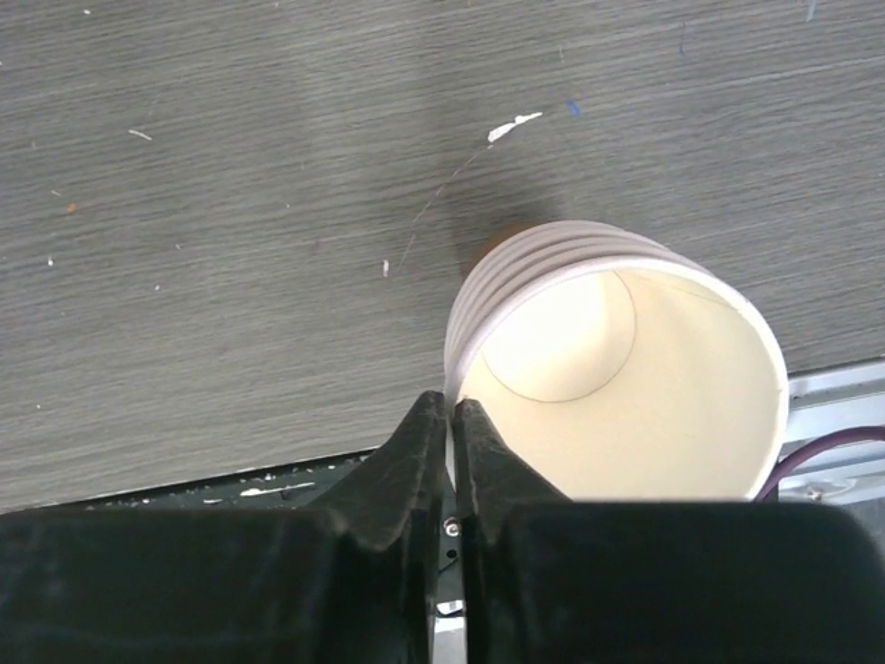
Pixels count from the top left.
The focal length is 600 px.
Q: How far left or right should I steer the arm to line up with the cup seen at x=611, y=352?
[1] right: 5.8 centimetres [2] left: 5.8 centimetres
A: 1
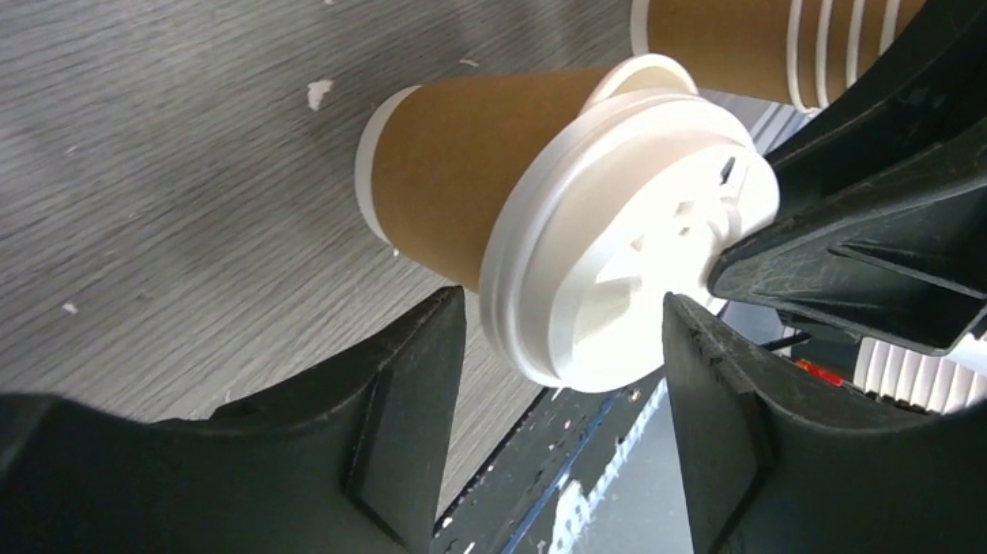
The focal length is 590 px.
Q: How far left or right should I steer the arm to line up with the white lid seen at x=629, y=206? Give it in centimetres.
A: Right: 1.5 centimetres.
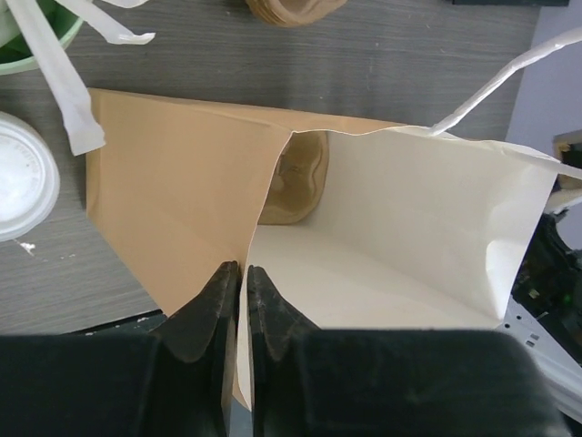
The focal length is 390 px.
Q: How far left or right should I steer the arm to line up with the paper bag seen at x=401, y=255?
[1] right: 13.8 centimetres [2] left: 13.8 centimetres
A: 1
